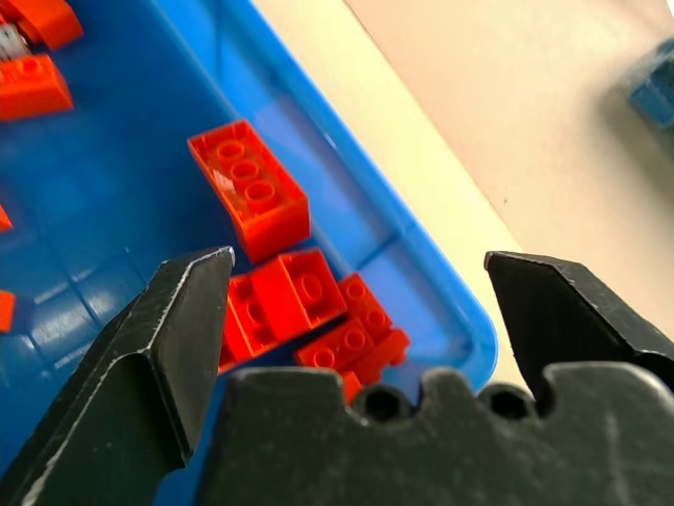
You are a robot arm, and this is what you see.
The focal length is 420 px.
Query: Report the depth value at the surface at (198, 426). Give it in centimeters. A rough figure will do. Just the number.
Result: 7
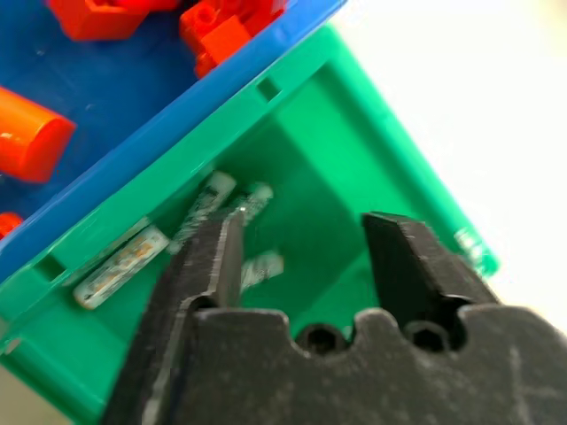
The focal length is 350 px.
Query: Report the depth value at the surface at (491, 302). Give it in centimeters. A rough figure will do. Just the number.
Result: 7
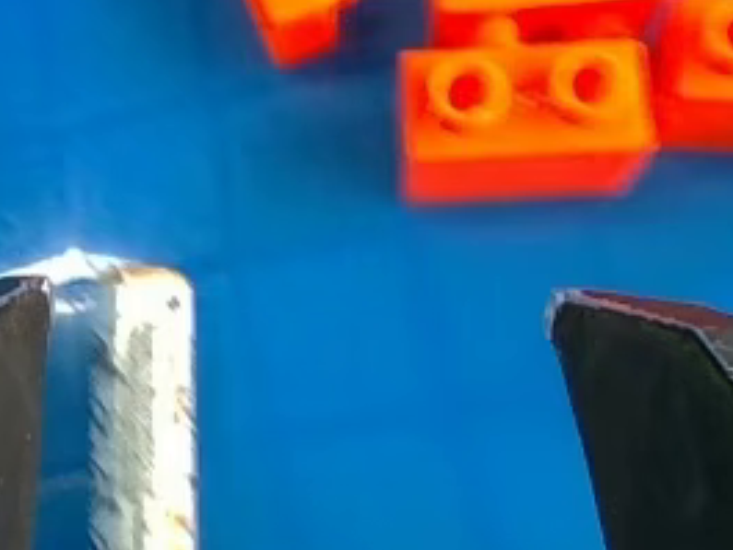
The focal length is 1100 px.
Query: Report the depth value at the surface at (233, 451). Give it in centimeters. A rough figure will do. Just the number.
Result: 14
